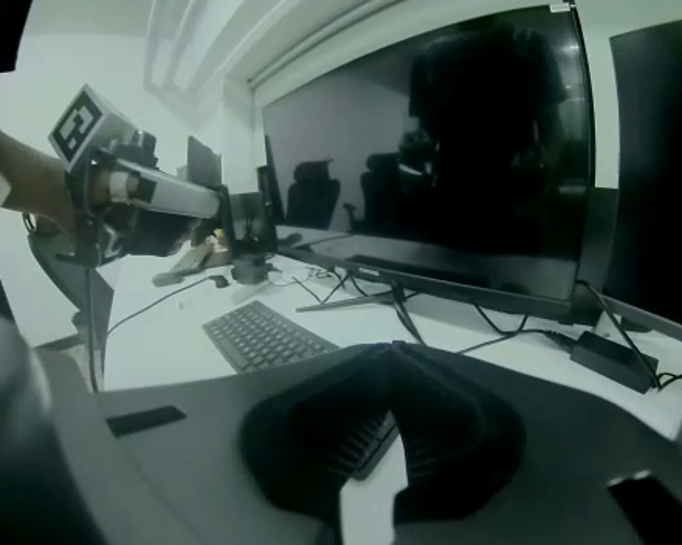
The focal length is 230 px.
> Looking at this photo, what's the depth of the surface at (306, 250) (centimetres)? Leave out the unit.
53.3
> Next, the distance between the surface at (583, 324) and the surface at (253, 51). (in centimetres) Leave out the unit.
173.8
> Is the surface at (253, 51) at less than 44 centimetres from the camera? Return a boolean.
False
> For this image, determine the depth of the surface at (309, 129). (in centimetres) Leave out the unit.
39.7
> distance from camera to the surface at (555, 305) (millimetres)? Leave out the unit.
213
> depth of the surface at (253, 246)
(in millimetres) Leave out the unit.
1049
